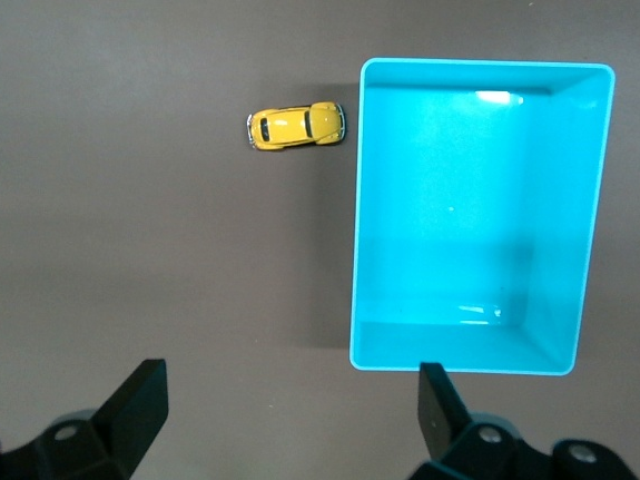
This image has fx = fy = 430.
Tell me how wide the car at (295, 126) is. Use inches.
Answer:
1.7 inches
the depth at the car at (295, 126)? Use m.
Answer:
0.483 meters
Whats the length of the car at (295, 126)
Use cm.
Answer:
11.3 centimeters
